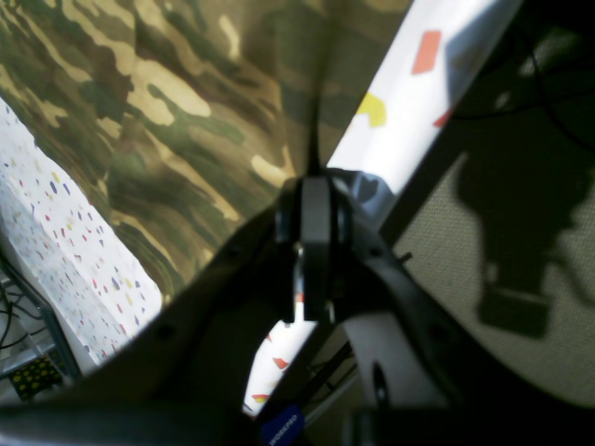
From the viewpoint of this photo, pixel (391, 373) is 7.1 centimeters away.
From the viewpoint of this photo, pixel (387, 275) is 7.5 centimeters away.
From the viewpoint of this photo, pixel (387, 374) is 7.3 centimeters away.
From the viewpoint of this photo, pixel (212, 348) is 6.8 centimeters away.
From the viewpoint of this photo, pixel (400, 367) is 6.6 centimeters away.
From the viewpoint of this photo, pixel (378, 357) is 7.8 centimeters away.
